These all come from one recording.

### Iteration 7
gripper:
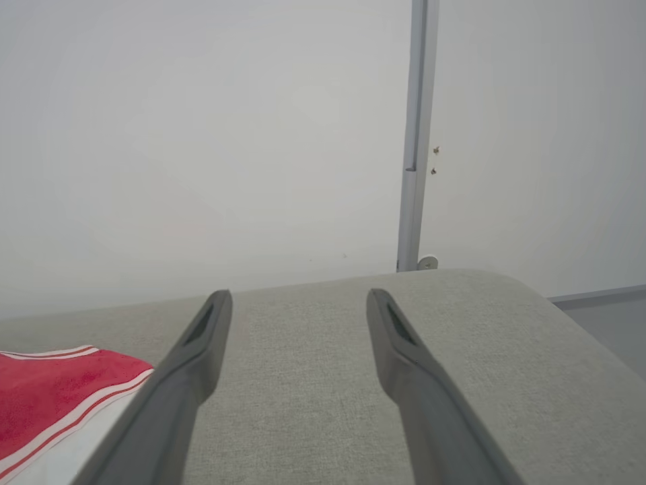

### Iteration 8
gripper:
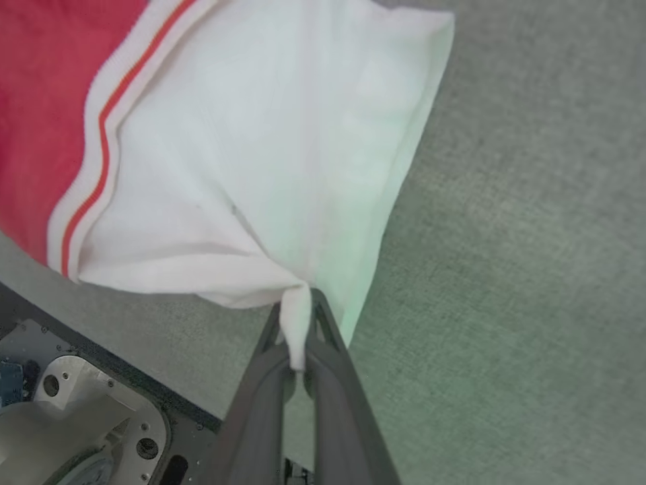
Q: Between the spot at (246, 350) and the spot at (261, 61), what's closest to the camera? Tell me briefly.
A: The spot at (261, 61), it seems.
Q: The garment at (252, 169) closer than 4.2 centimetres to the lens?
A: No.
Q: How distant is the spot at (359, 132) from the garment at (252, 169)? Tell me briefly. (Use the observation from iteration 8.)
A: Best guess: 3.4 centimetres.
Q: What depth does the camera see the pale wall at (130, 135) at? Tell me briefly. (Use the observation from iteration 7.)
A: Depth: 47.9 centimetres.
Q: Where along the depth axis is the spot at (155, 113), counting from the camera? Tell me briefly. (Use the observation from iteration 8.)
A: Roughly 10.3 centimetres.
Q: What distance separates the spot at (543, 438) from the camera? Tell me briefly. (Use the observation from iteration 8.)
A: Roughly 12.2 centimetres from the viewpoint.
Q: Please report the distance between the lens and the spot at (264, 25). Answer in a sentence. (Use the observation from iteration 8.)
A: It's about 9.7 centimetres away.
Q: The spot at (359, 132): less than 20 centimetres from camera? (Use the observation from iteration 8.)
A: Yes.
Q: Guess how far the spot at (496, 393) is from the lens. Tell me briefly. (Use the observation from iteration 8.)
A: Depth: 12.1 centimetres.
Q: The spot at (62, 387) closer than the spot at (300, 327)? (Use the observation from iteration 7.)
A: Yes.
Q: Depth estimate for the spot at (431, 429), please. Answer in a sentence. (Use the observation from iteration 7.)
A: Its depth is about 6.7 centimetres.
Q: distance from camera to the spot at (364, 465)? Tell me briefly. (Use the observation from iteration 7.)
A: About 24.8 centimetres from the camera.
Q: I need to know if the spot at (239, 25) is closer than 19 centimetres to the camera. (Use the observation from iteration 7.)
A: No.
